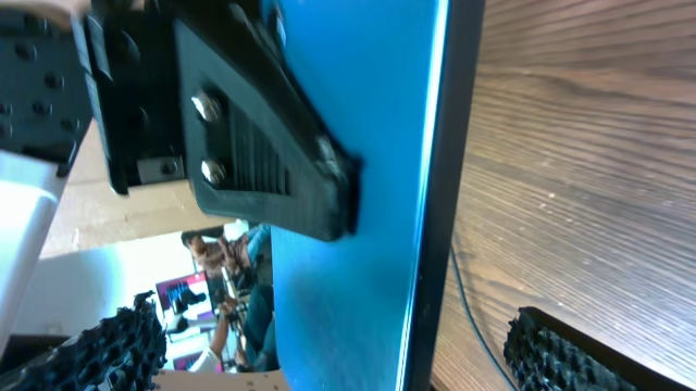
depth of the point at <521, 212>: 26.9 cm
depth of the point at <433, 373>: 41.9 cm
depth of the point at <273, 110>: 8.6 cm
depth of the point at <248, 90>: 8.8 cm
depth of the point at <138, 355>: 8.1 cm
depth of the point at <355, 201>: 8.2 cm
